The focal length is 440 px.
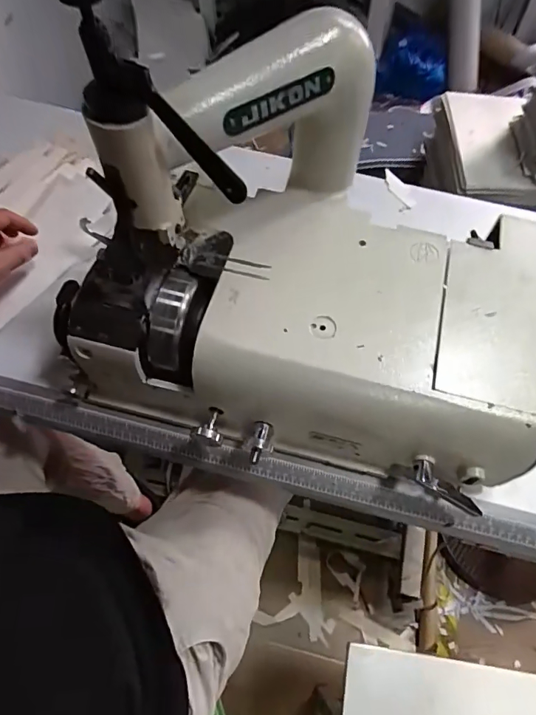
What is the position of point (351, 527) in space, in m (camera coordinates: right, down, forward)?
(0.215, 0.434, 1.083)

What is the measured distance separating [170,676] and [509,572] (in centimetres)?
94.5

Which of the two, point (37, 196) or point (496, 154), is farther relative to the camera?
point (496, 154)

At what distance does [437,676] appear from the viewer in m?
0.55

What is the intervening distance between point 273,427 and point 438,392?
6.94 inches

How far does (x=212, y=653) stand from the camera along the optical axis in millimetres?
454

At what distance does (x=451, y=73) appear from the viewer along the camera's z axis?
1.96 meters

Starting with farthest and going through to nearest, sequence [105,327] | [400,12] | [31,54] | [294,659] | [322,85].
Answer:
[400,12], [294,659], [31,54], [105,327], [322,85]

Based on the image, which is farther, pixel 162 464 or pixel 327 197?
pixel 162 464

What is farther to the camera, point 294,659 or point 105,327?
point 294,659

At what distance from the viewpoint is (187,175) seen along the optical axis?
0.50m

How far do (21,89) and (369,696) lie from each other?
3.275 ft

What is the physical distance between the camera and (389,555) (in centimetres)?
105.0

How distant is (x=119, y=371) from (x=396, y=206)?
489mm

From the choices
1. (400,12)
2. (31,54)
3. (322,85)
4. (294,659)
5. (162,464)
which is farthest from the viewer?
(400,12)

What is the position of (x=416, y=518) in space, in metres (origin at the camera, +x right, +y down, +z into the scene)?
(0.170, 0.185, 0.479)

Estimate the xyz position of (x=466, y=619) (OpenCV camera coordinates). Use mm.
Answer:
(489, 644, 1013)

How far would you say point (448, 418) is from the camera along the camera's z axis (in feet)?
1.28

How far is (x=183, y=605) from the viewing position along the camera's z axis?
451 millimetres

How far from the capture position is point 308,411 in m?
0.43

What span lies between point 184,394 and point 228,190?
0.21 m

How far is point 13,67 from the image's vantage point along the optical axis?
2.197 feet

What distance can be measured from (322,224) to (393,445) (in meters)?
0.25
